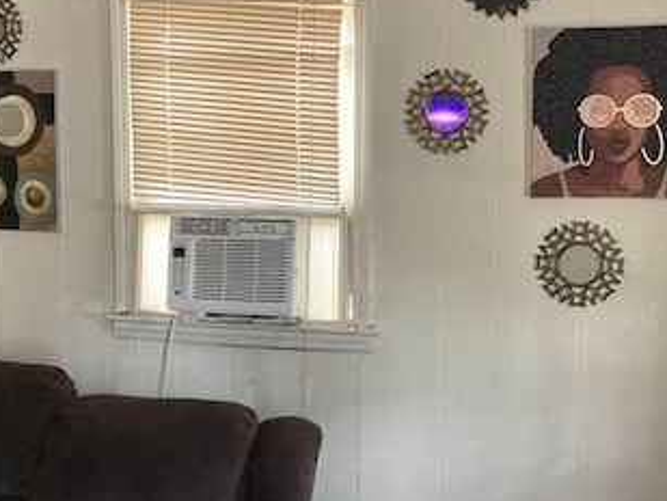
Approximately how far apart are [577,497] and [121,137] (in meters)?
1.68

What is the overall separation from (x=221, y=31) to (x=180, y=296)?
2.56 feet

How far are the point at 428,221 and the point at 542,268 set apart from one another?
13.5 inches

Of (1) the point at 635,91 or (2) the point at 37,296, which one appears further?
(2) the point at 37,296

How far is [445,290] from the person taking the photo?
2.98 m

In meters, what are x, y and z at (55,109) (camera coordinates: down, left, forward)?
(-0.43, 0.85, 3.24)

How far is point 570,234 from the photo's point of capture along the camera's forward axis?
2872 millimetres

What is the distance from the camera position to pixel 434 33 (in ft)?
9.64

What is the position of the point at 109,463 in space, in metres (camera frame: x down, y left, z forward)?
(0.57, 0.60, 2.80)

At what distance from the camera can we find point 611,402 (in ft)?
9.44

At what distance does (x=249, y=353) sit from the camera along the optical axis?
315 cm

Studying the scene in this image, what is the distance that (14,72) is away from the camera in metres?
3.27

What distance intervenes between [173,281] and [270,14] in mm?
821

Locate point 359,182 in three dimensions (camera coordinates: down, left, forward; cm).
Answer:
(-19, -7, 300)

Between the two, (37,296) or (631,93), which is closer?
(631,93)

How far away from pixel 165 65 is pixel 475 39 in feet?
3.00

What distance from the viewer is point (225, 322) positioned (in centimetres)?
313

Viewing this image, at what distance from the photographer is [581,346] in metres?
2.89

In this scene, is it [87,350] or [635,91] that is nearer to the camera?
[635,91]

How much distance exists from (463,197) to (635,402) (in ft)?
2.39

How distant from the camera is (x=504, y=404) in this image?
2.95m
